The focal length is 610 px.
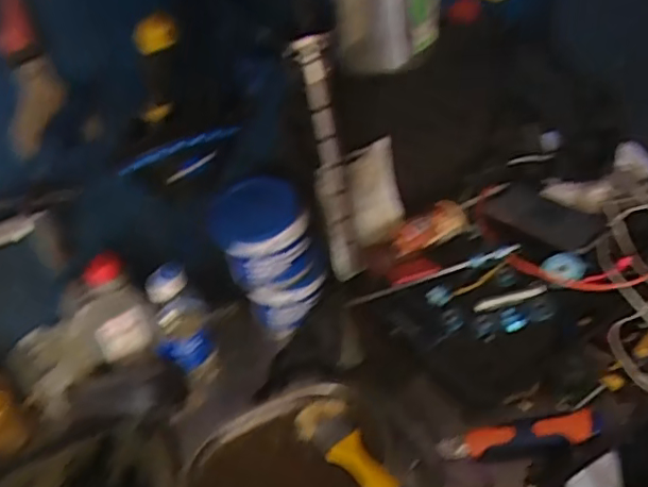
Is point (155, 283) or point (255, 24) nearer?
point (255, 24)

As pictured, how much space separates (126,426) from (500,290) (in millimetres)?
459

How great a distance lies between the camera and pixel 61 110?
0.57 metres

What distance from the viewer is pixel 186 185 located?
687 millimetres

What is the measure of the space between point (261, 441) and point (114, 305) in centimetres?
21.7

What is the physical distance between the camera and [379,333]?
71.7cm

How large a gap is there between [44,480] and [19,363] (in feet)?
0.42

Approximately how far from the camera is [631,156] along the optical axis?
0.81 meters

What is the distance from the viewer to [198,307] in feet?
2.40

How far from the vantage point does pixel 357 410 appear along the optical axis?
0.68 m

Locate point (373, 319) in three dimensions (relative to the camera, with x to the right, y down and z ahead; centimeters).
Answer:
(5.9, 9.0, 72.4)

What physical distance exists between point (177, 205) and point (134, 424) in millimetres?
252

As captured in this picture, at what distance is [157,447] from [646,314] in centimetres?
59.0

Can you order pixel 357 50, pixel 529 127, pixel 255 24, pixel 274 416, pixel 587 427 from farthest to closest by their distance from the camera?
1. pixel 529 127
2. pixel 274 416
3. pixel 587 427
4. pixel 255 24
5. pixel 357 50

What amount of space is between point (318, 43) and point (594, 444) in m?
0.49

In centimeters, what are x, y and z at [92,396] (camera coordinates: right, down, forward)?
(-25.8, 17.0, 68.1)

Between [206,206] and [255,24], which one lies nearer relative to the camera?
[255,24]

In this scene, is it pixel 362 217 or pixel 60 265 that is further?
pixel 362 217

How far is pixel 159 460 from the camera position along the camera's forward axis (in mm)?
676

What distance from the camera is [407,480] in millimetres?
620

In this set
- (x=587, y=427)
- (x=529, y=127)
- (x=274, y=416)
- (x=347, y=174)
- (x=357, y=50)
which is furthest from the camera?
(x=529, y=127)

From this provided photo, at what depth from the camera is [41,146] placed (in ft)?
1.90

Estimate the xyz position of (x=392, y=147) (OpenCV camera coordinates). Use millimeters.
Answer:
(92, -129, 815)
